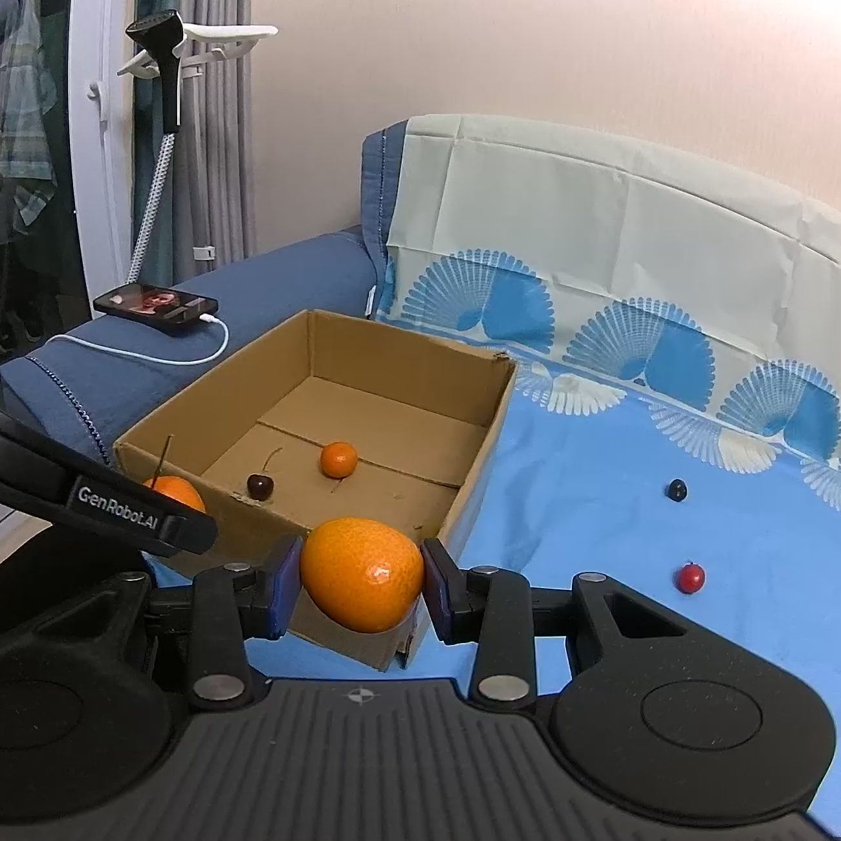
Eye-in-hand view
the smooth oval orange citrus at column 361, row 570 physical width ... 1.3 inches.
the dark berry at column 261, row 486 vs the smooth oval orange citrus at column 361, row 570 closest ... The smooth oval orange citrus.
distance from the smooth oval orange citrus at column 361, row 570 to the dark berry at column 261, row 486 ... 14.0 inches.
